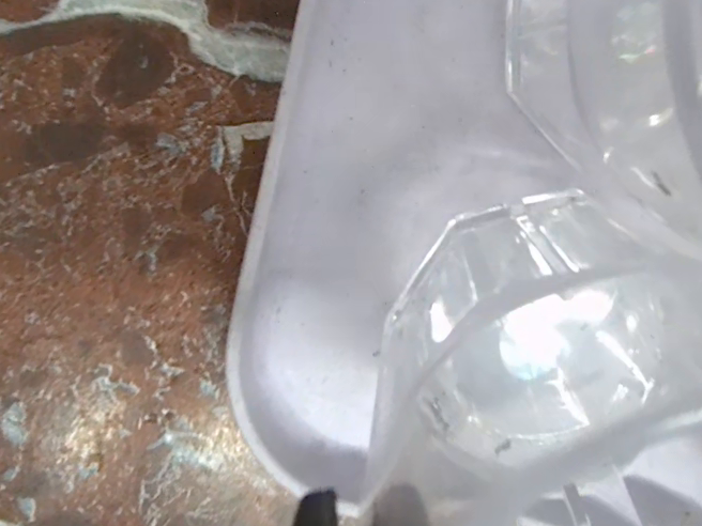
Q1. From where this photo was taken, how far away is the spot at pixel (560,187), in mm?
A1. About 173 mm.

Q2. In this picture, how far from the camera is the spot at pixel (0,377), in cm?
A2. I'd say 17.3 cm.

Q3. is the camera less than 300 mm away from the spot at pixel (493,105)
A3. Yep.

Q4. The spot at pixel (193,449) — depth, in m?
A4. Maybe 0.181 m.

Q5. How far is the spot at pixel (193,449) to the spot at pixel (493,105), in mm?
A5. 104 mm or so.

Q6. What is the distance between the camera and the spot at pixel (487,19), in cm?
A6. Looks like 16.2 cm.

